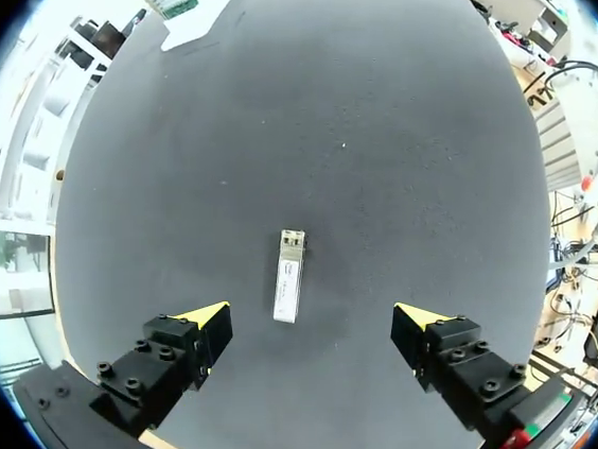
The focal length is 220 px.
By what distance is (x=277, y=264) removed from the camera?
136 millimetres

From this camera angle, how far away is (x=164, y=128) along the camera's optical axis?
170 millimetres

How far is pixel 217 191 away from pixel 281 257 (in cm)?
6.6

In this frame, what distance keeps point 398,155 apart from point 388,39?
0.425ft

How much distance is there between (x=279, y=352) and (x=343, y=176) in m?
0.121

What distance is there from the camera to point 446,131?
12.6 centimetres

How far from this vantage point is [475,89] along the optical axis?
0.406ft

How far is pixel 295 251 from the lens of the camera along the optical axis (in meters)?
0.129

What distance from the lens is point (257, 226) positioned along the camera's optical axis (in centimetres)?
14.1

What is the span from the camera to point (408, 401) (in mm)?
108

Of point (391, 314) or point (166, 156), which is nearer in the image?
point (391, 314)

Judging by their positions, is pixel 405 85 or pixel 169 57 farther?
pixel 169 57

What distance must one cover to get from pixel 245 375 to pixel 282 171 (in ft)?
0.478

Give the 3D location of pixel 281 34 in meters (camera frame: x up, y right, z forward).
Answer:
(0.188, -0.020, 0.161)

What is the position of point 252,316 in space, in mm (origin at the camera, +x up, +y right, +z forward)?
(-60, -31, 135)

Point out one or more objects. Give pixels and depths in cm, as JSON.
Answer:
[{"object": "module", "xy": [288, 275], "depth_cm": 12.8}]

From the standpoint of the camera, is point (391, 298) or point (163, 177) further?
point (163, 177)

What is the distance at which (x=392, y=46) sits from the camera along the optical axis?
141 mm
